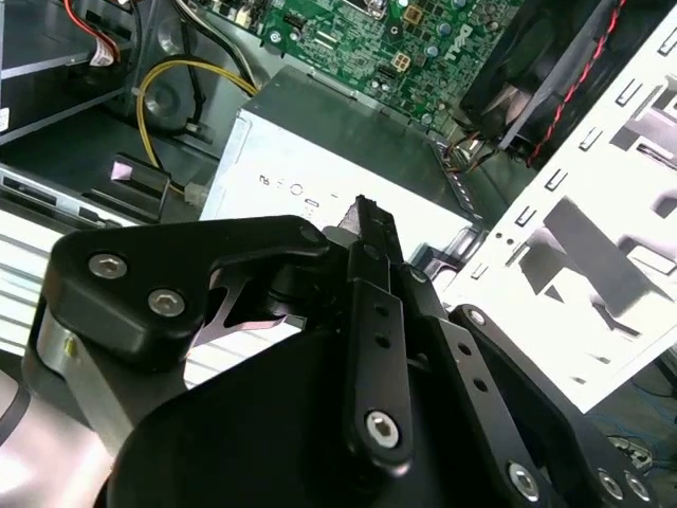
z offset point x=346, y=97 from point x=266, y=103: 11.1 cm
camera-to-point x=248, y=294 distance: 11.0 cm
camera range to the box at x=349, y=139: 24.1 cm
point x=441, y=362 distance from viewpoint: 9.1 cm
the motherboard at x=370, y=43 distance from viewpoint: 30.7 cm
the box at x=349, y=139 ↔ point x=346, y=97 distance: 10.8 cm
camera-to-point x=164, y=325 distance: 7.2 cm
